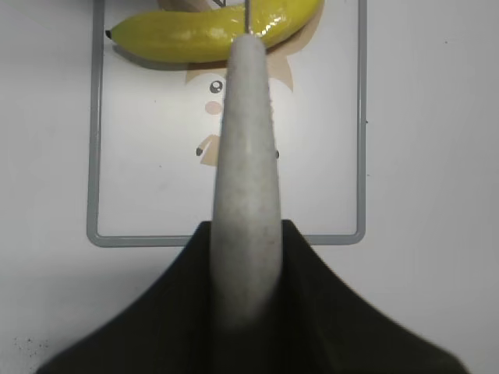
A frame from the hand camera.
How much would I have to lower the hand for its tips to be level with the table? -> The drop is 18.9 centimetres.
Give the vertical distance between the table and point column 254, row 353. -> Its height is 22.7 centimetres.
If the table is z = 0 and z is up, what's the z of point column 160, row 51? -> Its height is 2.7 centimetres.
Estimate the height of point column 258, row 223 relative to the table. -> It's 22.2 centimetres up.
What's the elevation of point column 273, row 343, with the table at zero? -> It's 22.5 centimetres up.
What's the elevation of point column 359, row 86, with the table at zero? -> It's 0.0 centimetres up.
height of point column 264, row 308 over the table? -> It's 22.5 centimetres up.
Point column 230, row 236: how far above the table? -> Its height is 22.1 centimetres.
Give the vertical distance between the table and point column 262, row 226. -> Its height is 22.2 centimetres.
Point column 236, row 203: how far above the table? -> It's 22.1 centimetres up.
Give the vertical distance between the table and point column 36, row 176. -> Its height is 0.0 centimetres.
